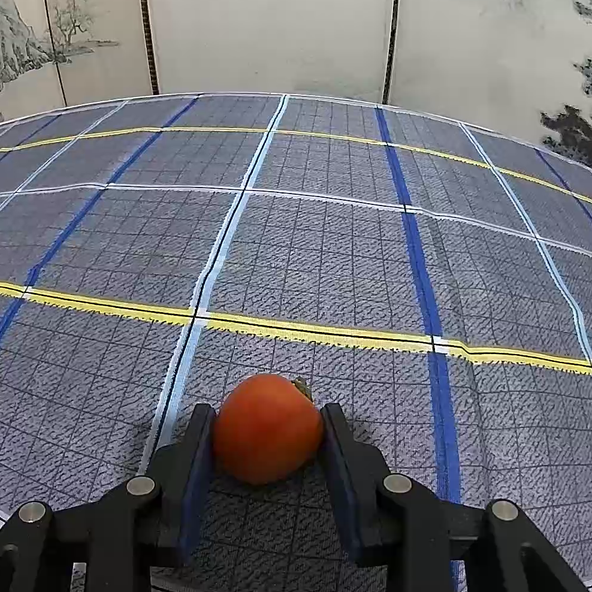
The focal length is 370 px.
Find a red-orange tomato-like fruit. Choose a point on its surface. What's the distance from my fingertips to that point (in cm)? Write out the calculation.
Where the fingertips would meet: pixel (267, 423), depth ~ 12.9 cm
Red-orange tomato-like fruit: pixel (268, 429), depth ~ 9.8 cm
Ahead = object depth - fingertip depth = 9.8 - 12.9 = -3.1 cm
Right of the fingertips ~ 0.0 cm
Down from the fingertips ~ -0.7 cm
Total distance = sqrt(ahead**2 + right**2 + down**2) = sqrt((-3.1)**2 + 0.0**2 + (-0.7)**2) = 3.2 cm
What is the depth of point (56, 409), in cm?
12.9
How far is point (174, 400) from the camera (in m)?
0.132
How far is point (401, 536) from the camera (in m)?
0.061
